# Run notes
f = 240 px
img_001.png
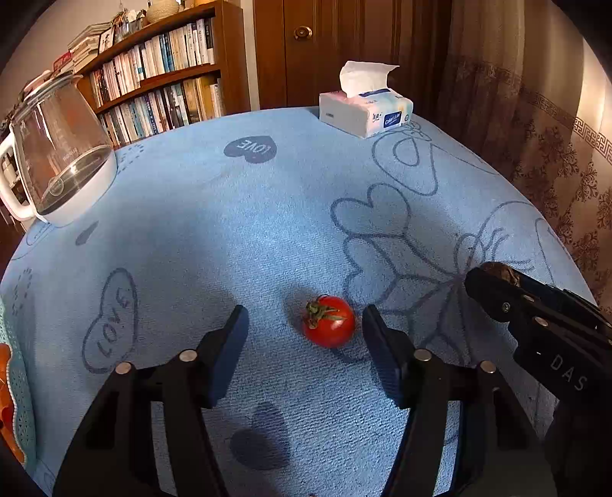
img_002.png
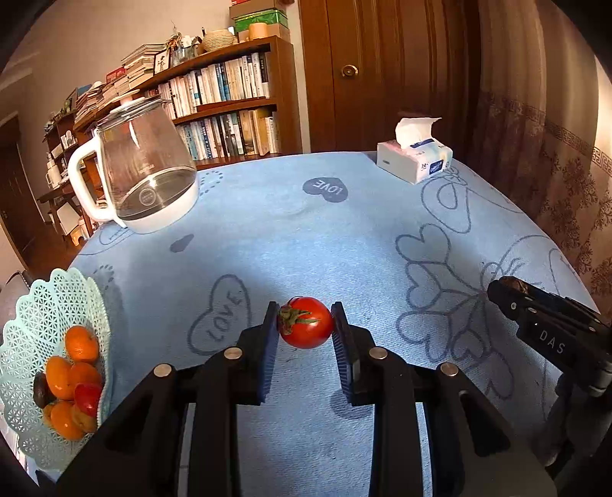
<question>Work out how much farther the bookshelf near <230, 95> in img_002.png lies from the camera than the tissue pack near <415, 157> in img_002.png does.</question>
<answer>20.5 inches.</answer>
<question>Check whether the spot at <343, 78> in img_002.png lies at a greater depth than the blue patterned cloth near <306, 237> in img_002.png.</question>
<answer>Yep.</answer>
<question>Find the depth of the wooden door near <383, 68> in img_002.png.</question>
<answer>30.4 inches.</answer>
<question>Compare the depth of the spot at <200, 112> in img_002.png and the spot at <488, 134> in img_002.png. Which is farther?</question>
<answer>The spot at <200, 112> in img_002.png.</answer>
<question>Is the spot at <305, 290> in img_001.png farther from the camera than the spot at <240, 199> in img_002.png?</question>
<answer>Nope.</answer>
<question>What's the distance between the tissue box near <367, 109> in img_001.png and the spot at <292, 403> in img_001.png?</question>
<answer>12.0 inches.</answer>
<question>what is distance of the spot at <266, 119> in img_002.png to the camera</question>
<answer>34.4 inches.</answer>
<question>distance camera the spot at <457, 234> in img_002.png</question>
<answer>9.7 inches.</answer>
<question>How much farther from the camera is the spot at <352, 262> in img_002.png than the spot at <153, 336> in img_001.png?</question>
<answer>4.4 inches.</answer>
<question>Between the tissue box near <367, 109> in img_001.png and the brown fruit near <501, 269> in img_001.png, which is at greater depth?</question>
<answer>The tissue box.</answer>
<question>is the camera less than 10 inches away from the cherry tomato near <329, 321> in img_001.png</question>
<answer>Yep.</answer>
